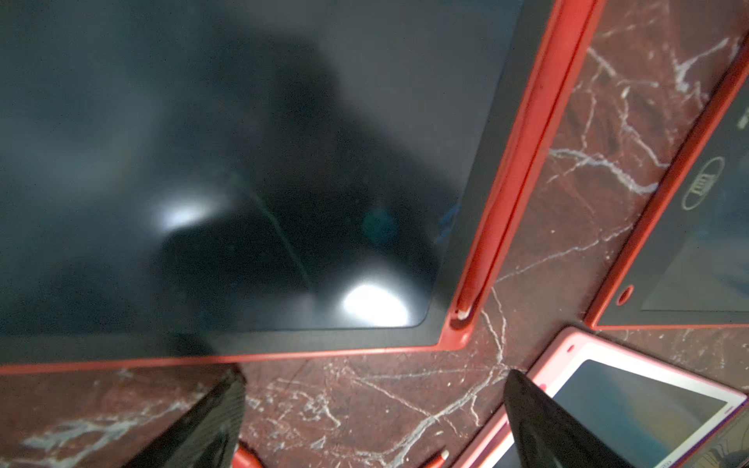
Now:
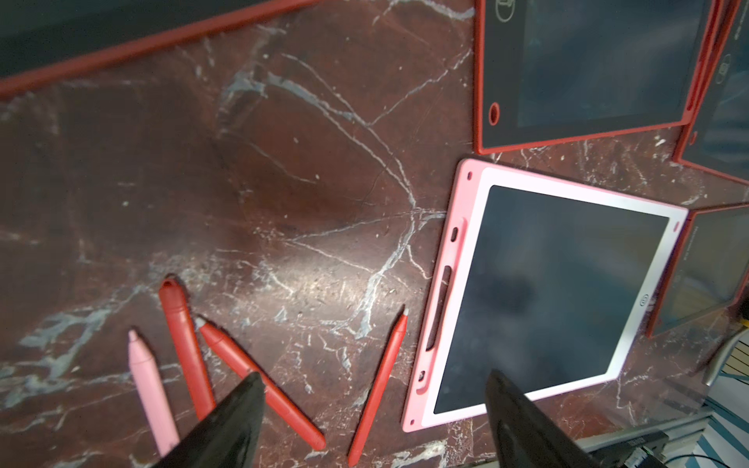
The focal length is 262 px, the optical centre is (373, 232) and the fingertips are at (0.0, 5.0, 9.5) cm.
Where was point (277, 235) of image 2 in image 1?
[347, 373]
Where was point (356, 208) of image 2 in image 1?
[441, 357]
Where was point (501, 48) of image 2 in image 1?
[666, 233]
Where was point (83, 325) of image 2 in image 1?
[101, 433]
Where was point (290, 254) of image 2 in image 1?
[353, 391]
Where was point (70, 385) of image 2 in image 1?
out of view
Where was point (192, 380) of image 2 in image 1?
out of view
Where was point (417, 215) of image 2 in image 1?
[498, 370]
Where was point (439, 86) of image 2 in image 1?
[582, 255]
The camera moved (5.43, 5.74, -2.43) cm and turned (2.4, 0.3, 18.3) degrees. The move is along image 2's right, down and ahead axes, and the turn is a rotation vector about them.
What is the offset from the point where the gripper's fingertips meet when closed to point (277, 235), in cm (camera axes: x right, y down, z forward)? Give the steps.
Match in image 1: (347, 373)
Lens distortion: small
Without the rotation = (347, 373) rotated by (-2.4, -0.3, -18.3) degrees = (393, 389)
Disparity in y = 389 − 235 = 154 px
Pixels from centre = 389 − 232 = 157 px
Depth = (focal length × move down − pixels from centre × move ahead) / disparity = (262 × 5.74 − 157 × (-2.43)) / 154 = (1503.88 − (-381.51)) / 154 = 1885.39 / 154 = 12.2 cm
Right of the camera = (x − centre x) × depth / focal length = (277 − 373) × 12.2 / 262 = -4.5 cm
Down from the camera = (y − centre y) × depth / focal length = (235 − 232) × 12.2 / 262 = 0.1 cm
Offset = (right, down, depth) − fingertips = (-4.5, 0.1, 12.2) − (0.0, 5.0, 9.5) = (-4.5, -4.9, 2.7) cm
Would closing now pinch that exact spot? no
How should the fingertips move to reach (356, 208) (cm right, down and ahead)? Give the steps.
Match in image 1: (441, 357)
Lens distortion: small
Without the rotation = (441, 357) rotated by (-2.4, -0.3, -18.3) degrees = (479, 342)
Disparity in y = 342 − 208 = 134 px
Pixels from centre = 342 − 232 = 110 px
Depth = (focal length × move down − pixels from centre × move ahead) / disparity = (262 × 5.74 − 110 × (-2.43)) / 134 = (1503.88 − (-267.3)) / 134 = 1771.18 / 134 = 13.2 cm
Right of the camera = (x − centre x) × depth / focal length = (356 − 373) × 13.2 / 262 = -0.9 cm
Down from the camera = (y − centre y) × depth / focal length = (208 − 232) × 13.2 / 262 = -1.2 cm
Offset = (right, down, depth) − fingertips = (-0.9, -1.2, 13.2) − (0.0, 5.0, 9.5) = (-0.9, -6.2, 3.7) cm
Would closing now pinch that exact spot? no
